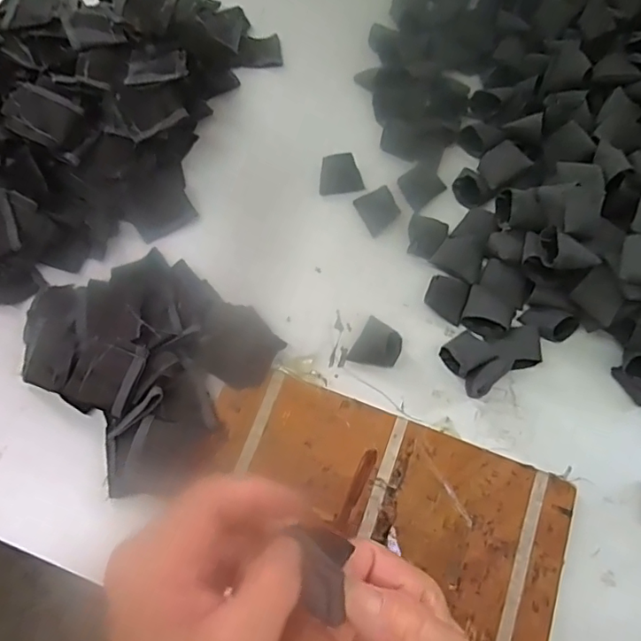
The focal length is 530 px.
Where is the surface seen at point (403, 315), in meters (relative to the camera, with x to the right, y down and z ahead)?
(0.071, -0.004, 0.454)

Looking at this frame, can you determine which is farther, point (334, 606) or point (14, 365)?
point (14, 365)

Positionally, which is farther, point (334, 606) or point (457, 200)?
point (457, 200)

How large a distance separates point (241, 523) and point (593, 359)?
0.354 m

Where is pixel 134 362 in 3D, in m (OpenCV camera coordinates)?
(-0.140, 0.032, 0.396)

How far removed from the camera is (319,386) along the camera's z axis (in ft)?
1.366

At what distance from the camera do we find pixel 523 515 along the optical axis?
38.0 centimetres

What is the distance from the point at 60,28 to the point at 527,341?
492mm

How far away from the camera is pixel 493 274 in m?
0.460

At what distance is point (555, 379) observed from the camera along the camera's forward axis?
432 millimetres

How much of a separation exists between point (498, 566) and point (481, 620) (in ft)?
0.121

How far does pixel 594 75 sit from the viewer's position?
0.512 m

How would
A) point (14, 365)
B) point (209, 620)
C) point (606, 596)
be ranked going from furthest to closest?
1. point (14, 365)
2. point (606, 596)
3. point (209, 620)

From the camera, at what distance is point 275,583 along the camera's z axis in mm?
193

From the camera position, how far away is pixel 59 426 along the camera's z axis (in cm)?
42.2

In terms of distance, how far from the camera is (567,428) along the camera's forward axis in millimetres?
419

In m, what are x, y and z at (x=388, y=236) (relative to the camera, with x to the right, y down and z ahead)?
(0.062, -0.077, 0.485)

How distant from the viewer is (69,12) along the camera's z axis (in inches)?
19.19

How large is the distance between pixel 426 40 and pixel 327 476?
47.0cm

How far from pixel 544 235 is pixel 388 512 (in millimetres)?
245

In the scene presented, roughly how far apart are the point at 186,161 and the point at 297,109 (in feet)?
0.419

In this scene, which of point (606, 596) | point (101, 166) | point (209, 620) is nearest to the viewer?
point (209, 620)

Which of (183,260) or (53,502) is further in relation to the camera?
(183,260)
